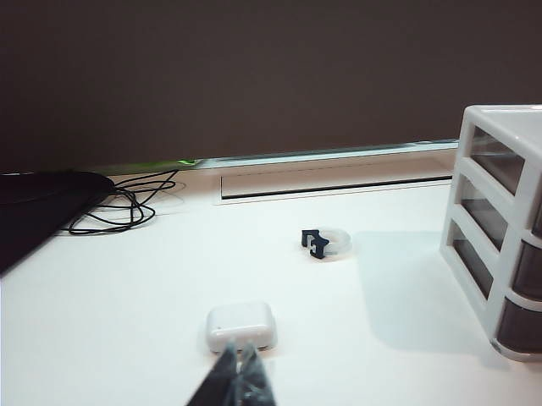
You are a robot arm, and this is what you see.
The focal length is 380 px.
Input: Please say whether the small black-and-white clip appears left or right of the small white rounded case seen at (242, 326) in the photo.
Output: right
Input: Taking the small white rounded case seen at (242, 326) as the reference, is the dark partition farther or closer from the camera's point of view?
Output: farther
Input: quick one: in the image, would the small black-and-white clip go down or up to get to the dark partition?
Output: up
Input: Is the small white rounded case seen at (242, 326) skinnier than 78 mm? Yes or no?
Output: yes
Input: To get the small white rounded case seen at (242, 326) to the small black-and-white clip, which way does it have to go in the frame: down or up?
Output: up
